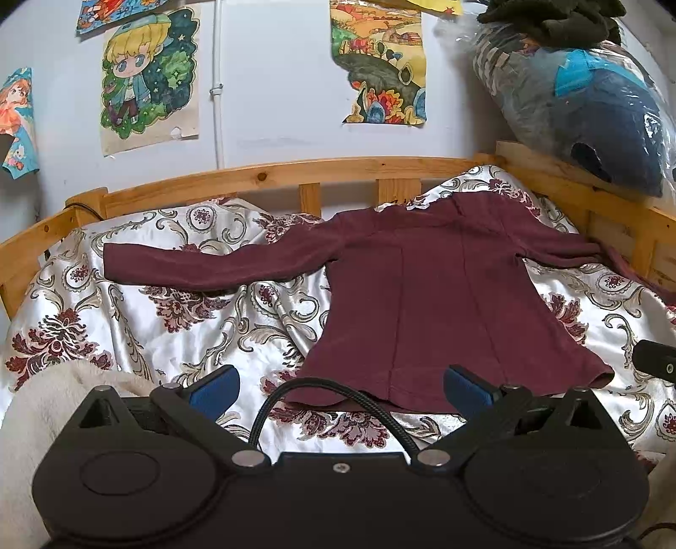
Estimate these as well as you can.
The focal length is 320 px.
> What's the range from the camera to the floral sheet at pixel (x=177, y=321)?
Estimated at 15.8 in.
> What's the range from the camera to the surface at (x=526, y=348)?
Estimated at 14.5 in.
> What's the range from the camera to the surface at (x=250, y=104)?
Estimated at 24.5 in.
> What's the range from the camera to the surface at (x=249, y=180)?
Estimated at 25.3 in.
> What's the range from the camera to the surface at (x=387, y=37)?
Estimated at 24.3 in.
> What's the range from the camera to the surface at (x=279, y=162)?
Estimated at 25.8 in.
